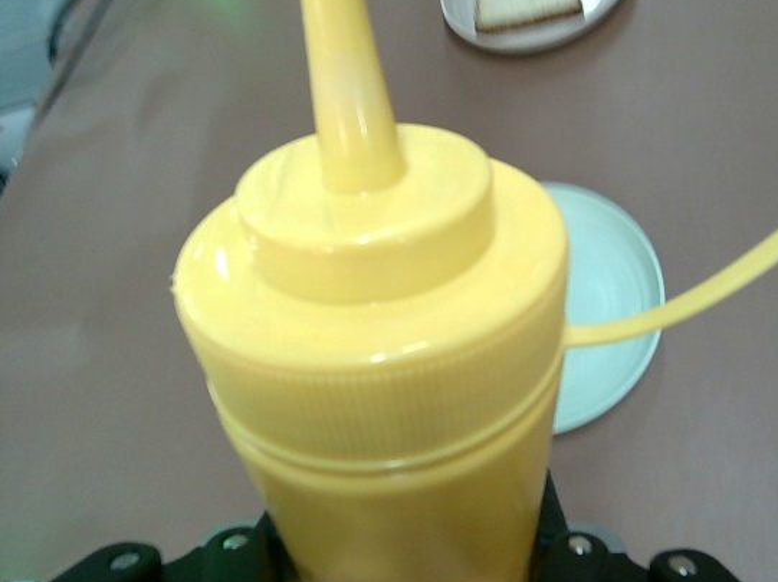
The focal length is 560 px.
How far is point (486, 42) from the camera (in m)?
0.549
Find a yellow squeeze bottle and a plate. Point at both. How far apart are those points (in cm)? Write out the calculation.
Yellow squeeze bottle: at (371, 292), depth ≈ 7.1 cm
Plate: at (614, 270), depth ≈ 42.0 cm
Difference across the image ≈ 12.6 cm
Depth difference = 42.0 - 7.1 = 34.9 cm
Distance = √(difference across the image² + depth difference²) = √(12.6² + 34.9²) = 37.1 cm
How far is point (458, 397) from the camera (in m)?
0.072
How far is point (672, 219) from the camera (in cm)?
43.3
